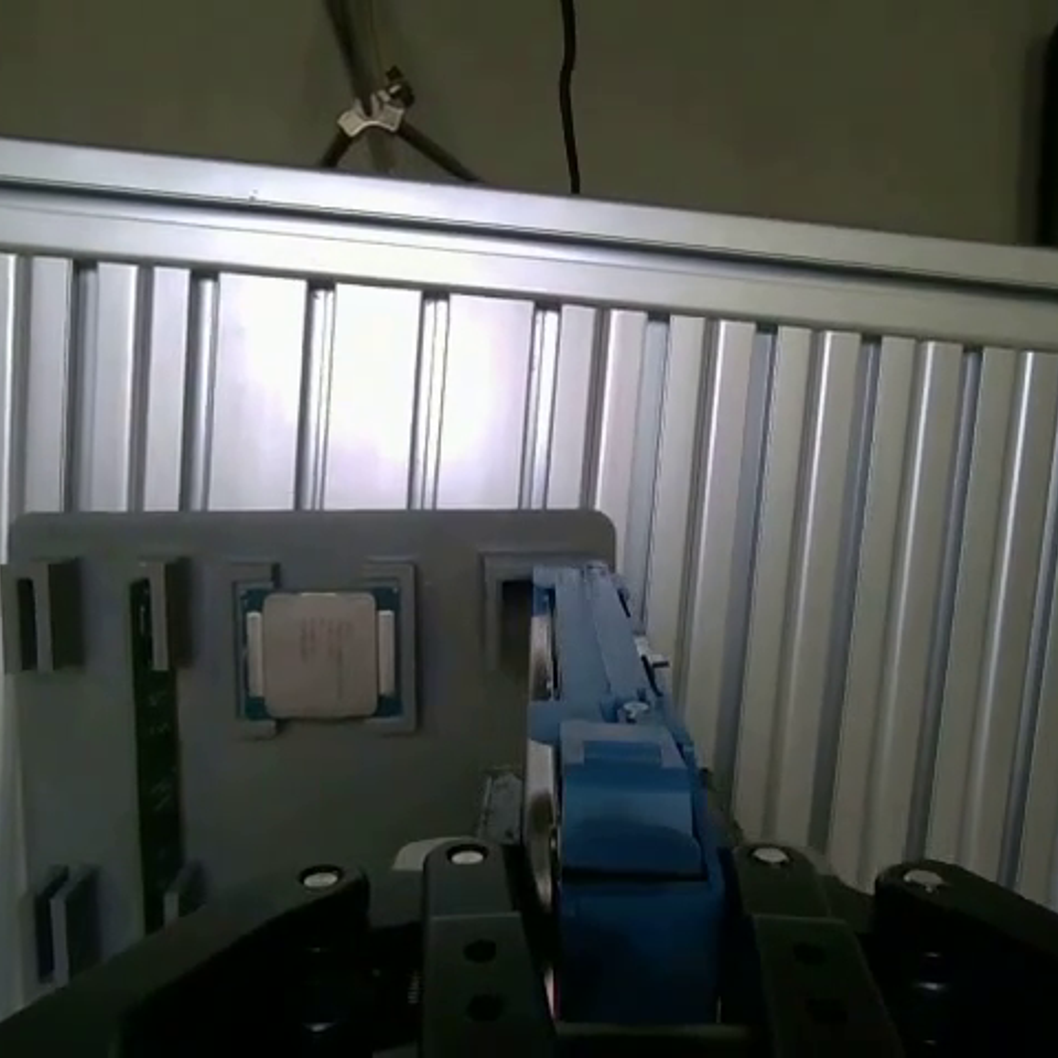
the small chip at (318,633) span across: 0.037 metres
